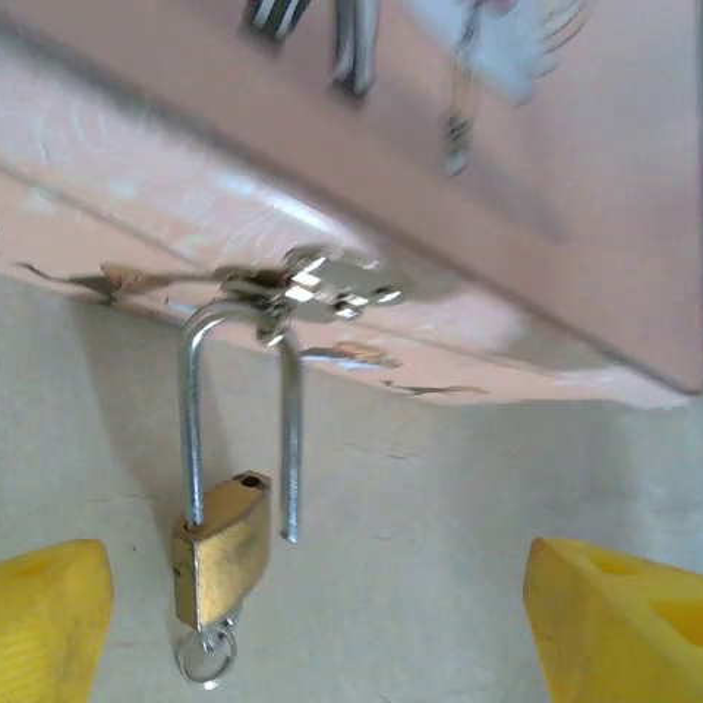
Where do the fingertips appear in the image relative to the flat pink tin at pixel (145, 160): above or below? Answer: The fingertips appear below the flat pink tin at pixel (145, 160) in the image.
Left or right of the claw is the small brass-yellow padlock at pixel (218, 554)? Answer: Should be left.
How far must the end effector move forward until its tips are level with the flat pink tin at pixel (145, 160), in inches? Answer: Approx. 0.3 in.
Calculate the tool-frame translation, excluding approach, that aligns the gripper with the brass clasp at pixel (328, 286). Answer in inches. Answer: The in-plane displacement from the gripper axis to the brass clasp at pixel (328, 286) amounts to 0.1 in to the right and 1.6 in up.
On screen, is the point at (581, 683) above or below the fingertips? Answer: In the picture, the point at (581, 683) is below the fingertips.
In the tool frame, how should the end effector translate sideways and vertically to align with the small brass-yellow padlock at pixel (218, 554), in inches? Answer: Move 0.9 in to the left and 1.0 in down.
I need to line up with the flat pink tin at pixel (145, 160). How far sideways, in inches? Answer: Probably 0.9 in to the left.
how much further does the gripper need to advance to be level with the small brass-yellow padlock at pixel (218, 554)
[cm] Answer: 2.8 cm ahead.
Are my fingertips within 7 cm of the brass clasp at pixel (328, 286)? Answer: Yep.
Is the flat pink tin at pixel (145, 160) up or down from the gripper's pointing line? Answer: For pointing at the flat pink tin at pixel (145, 160), the required vertical shift in the gripper's frame is up.
